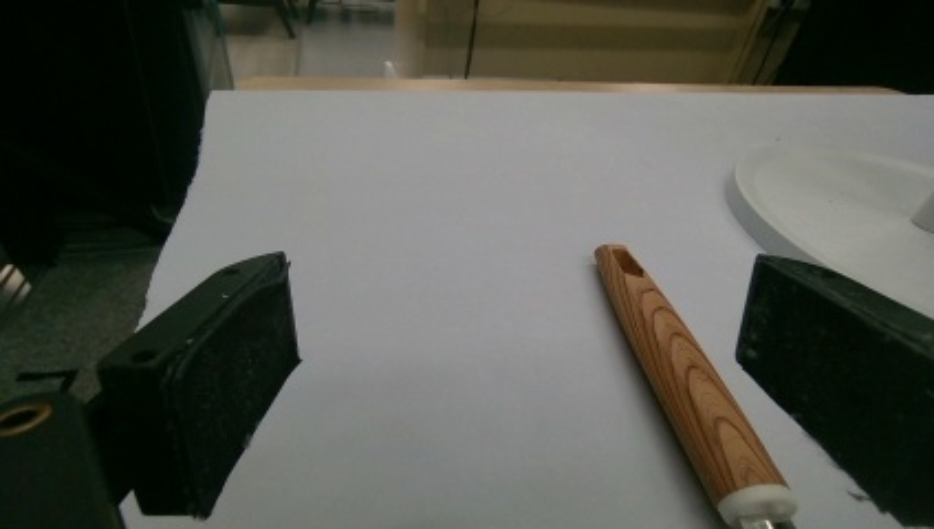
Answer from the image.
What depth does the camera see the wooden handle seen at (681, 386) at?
Roughly 15.1 centimetres.
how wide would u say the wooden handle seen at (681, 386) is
I'd say 2.0 centimetres.
